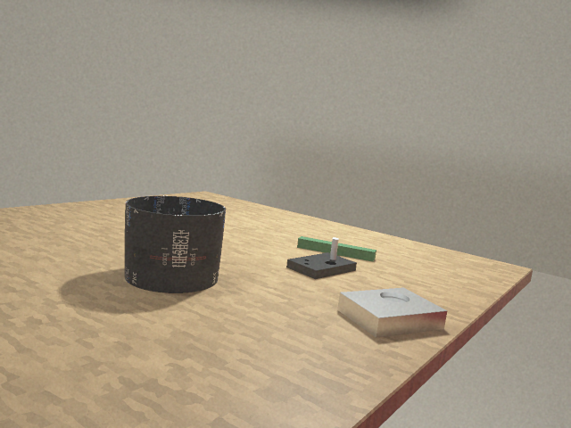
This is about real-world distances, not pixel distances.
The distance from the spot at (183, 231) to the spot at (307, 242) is 0.39 m.
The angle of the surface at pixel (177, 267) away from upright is 2 degrees.
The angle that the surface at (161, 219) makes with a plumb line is 0 degrees.
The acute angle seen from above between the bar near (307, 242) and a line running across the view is 19 degrees.
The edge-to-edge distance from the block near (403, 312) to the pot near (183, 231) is 0.20 m.
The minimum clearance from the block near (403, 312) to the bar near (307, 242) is 0.23 m.
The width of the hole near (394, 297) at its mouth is 0.04 m.
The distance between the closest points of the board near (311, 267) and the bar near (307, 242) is 0.05 m.
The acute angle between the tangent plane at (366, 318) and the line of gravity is 0 degrees.
